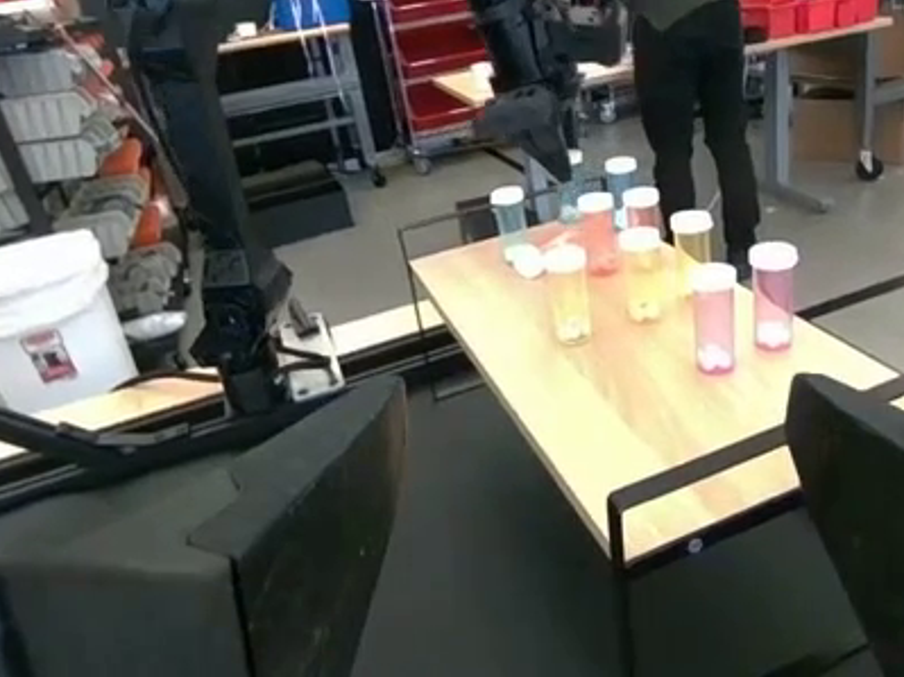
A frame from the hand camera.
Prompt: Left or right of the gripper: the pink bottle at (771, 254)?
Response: right

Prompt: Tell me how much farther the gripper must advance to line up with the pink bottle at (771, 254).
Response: 30.4 centimeters

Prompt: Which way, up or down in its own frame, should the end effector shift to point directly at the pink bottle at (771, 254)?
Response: down

